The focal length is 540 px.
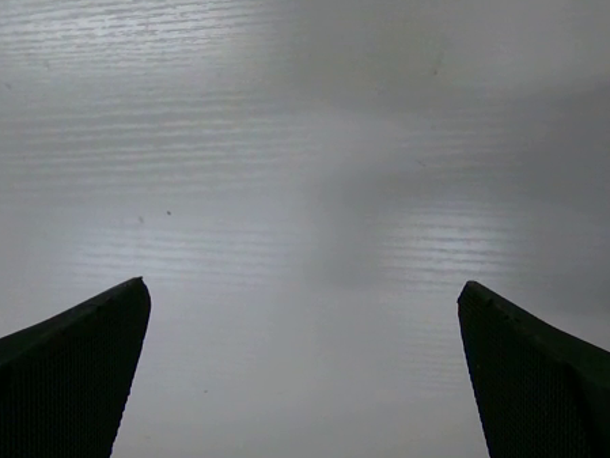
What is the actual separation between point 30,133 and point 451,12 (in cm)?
19.5

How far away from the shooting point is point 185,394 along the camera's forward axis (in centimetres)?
29.7

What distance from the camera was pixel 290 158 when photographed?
0.238m

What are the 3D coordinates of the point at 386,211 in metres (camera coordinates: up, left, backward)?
(0.008, -0.037, -0.241)

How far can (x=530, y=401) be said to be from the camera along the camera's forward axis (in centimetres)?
9.6

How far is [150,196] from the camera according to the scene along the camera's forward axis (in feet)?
0.835

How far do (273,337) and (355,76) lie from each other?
0.136 m

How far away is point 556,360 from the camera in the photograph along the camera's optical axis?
0.088 meters

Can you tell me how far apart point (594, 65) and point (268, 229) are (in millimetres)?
155

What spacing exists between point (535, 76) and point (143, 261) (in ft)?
0.652

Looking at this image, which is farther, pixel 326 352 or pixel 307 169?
pixel 326 352

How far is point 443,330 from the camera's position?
26.0 cm

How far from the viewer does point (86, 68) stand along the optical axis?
23.5 centimetres

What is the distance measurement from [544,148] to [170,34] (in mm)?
165

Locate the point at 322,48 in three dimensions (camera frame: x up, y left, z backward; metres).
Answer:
(0.074, -0.007, -0.219)

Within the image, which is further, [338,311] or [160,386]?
[160,386]

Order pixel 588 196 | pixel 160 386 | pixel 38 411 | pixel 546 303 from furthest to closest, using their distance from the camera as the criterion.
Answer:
1. pixel 160 386
2. pixel 546 303
3. pixel 588 196
4. pixel 38 411

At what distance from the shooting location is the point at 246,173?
244 mm

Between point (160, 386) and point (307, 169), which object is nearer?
point (307, 169)

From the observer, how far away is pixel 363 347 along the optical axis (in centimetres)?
27.0

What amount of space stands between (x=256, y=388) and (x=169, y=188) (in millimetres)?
117

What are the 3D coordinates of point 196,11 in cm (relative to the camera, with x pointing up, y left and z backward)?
(9.0, 4.5, -22.0)

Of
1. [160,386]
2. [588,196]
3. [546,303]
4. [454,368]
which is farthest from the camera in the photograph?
[160,386]
